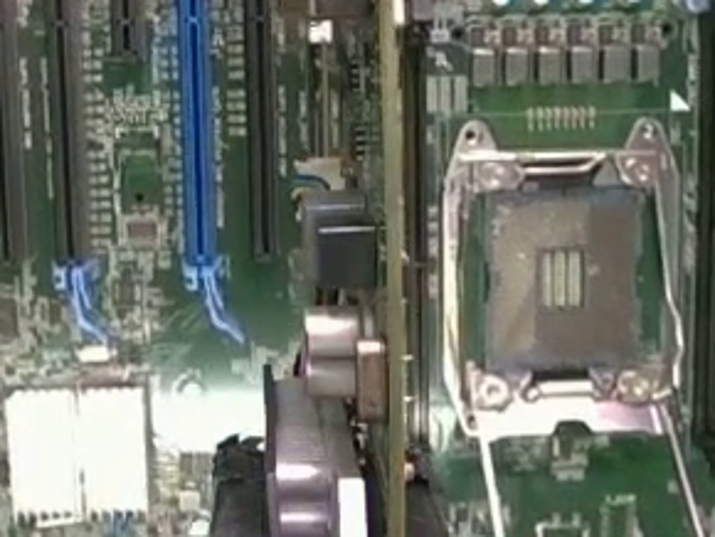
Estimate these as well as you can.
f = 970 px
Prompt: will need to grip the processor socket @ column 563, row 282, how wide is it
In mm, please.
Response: 74 millimetres

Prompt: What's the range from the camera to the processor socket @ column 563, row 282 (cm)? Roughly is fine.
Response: 31 centimetres

